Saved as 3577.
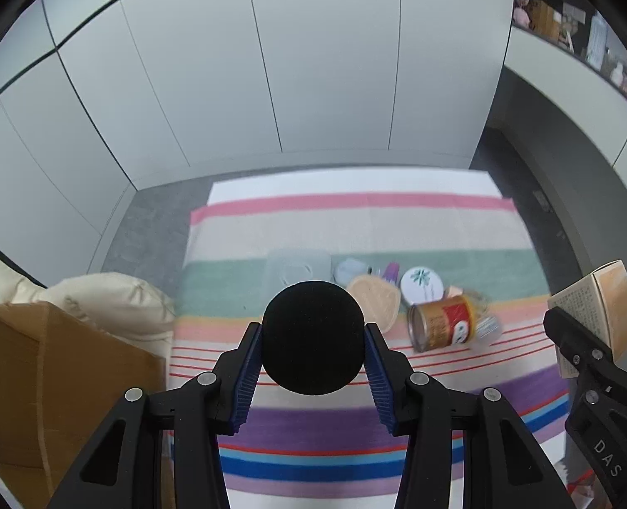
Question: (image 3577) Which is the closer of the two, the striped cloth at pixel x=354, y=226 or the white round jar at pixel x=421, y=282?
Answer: The white round jar.

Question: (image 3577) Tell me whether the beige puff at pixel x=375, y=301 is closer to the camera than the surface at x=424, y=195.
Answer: Yes.

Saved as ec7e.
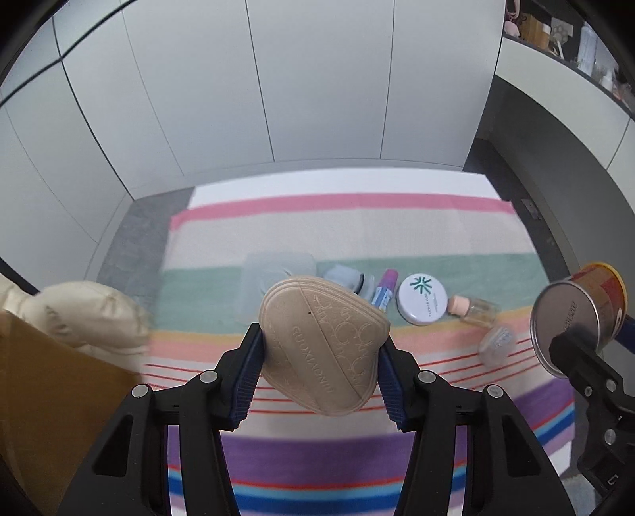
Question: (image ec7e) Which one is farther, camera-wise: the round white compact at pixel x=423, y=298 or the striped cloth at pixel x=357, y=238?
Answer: The striped cloth.

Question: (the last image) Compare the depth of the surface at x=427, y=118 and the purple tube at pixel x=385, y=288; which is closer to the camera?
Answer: The purple tube at pixel x=385, y=288.

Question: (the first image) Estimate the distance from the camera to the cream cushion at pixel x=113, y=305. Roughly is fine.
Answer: 11 inches.

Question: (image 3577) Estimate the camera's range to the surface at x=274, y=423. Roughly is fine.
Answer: 9 inches.

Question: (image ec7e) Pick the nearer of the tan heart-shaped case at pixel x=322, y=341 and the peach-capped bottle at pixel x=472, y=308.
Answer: The tan heart-shaped case.

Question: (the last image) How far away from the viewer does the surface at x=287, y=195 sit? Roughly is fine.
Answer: 14 inches.

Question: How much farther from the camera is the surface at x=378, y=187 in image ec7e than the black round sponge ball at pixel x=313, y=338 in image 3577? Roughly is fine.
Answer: 9 inches.

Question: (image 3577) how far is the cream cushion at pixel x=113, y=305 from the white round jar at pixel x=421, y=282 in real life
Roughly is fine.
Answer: 16 inches.

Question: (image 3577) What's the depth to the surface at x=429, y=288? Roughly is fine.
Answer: 11 inches.

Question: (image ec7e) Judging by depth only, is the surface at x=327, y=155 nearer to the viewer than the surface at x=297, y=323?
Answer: No.

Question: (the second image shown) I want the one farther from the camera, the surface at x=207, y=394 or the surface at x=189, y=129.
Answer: The surface at x=189, y=129.

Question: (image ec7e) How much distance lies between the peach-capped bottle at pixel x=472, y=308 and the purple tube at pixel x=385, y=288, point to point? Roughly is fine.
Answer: 4 inches.

